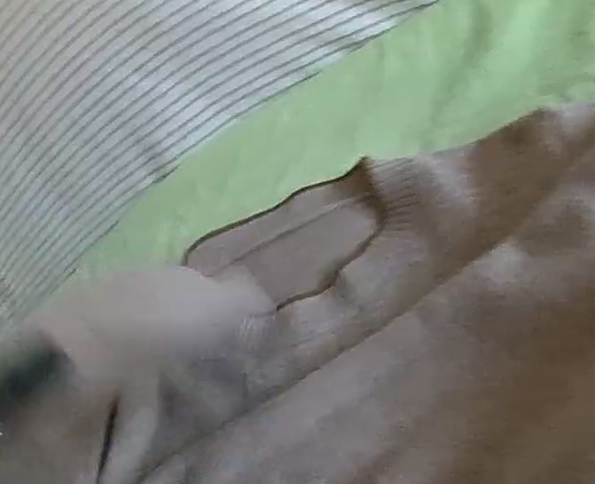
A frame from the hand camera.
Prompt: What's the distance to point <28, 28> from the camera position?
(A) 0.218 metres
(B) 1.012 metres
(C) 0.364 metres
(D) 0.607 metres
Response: (C) 0.364 metres

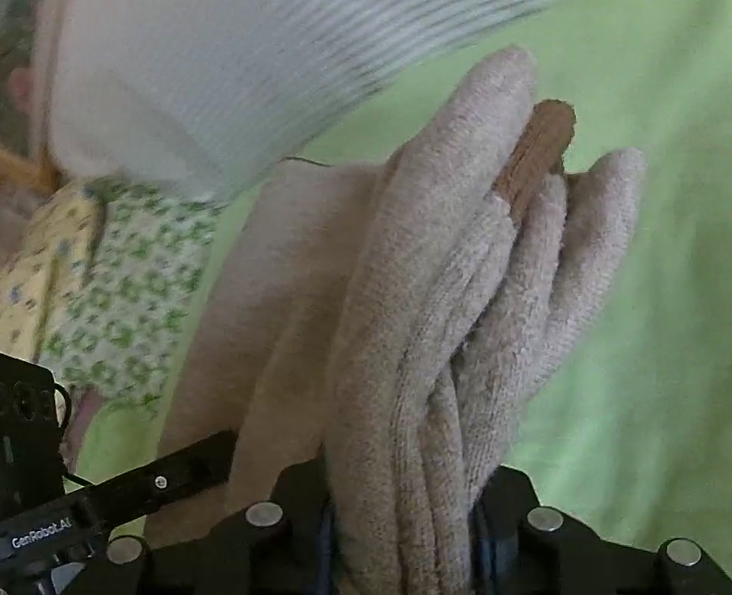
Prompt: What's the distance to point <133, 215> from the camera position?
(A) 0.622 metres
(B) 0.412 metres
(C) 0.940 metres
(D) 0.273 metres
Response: (A) 0.622 metres

